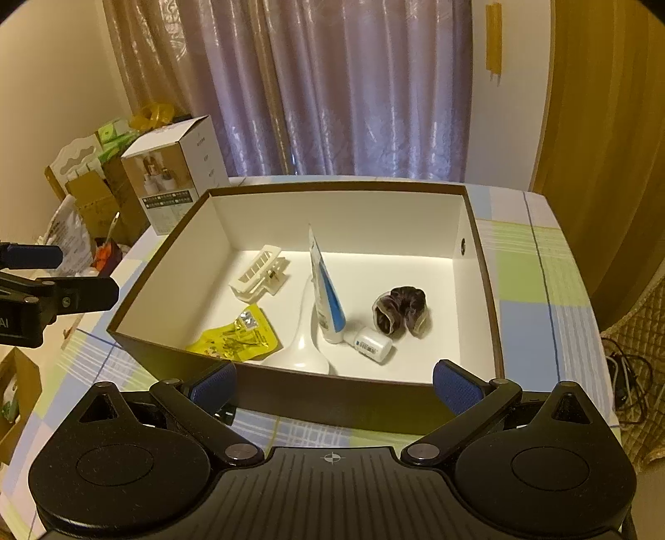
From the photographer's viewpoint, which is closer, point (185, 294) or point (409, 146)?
point (185, 294)

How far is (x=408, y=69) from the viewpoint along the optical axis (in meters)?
1.045

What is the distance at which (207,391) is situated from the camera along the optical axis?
4.00 inches

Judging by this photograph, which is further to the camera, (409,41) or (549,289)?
(409,41)

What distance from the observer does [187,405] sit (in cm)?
7.4

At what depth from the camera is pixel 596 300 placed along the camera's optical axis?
64.2 cm

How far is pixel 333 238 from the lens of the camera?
1.390ft

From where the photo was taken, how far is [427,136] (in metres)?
1.259

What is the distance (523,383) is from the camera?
278 mm

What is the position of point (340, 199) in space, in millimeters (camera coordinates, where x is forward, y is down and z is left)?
(372, -108, -9)

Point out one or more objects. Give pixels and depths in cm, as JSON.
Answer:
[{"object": "small white bottle", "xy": [373, 343], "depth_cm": 31.2}, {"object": "white-and-blue tube", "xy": [326, 297], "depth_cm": 27.9}, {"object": "brown-sided box", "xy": [200, 224], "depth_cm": 38.9}, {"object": "yellow snack packet", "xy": [235, 339], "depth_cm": 34.2}, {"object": "dark scrunchie", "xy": [401, 310], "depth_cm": 33.8}]

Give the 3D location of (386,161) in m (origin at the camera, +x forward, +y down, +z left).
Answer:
(1.431, -0.621, -0.265)

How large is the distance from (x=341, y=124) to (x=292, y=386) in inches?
55.36

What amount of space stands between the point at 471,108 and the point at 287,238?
1.110 metres

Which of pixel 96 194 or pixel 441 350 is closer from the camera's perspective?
pixel 441 350

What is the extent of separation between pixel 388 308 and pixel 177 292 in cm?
25.2

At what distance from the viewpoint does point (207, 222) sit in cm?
40.5

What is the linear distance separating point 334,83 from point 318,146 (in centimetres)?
34.0
